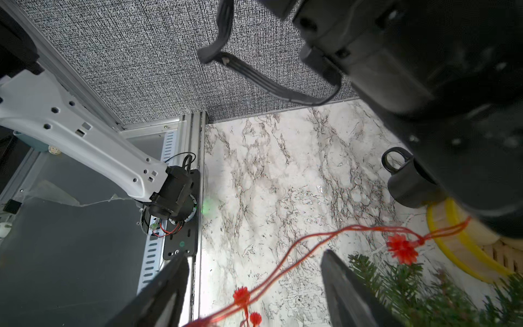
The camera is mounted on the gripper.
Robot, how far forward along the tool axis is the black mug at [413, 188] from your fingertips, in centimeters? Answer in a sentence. Projected onto the approach axis, the distance from the fingertips to the black mug at [413, 188] comes to 23.9 cm.
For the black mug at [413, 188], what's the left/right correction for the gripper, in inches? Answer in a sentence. Lining my fingers up with the black mug at [413, 188] takes a sideways move of 12.2 in right.
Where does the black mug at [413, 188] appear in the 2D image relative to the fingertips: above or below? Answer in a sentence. The black mug at [413, 188] appears above the fingertips in the 2D image.
